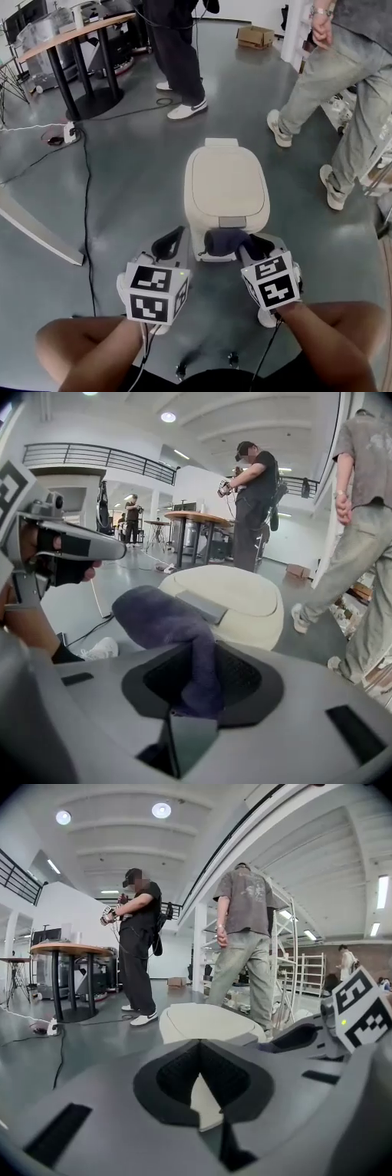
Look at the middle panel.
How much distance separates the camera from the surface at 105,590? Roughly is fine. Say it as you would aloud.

Eighty-five centimetres

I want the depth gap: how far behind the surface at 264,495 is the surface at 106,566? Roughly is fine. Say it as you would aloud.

Sixty-eight centimetres

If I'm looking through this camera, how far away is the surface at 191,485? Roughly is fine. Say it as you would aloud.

Three hundred sixty-one centimetres

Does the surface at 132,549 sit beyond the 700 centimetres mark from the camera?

Nope

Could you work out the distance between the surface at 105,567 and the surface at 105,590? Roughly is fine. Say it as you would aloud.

Seventy-eight centimetres

